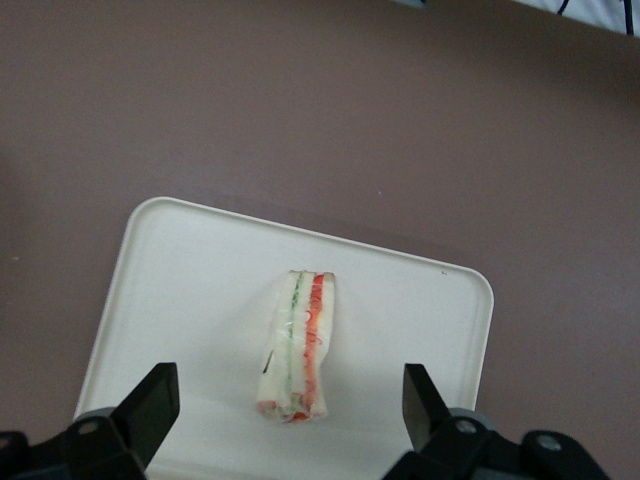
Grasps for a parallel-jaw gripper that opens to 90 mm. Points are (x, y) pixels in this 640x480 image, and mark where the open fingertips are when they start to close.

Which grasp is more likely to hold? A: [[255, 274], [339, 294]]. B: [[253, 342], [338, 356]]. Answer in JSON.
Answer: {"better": "B", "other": "off_balance"}

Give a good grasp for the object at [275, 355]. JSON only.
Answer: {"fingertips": [[256, 341], [338, 348]]}

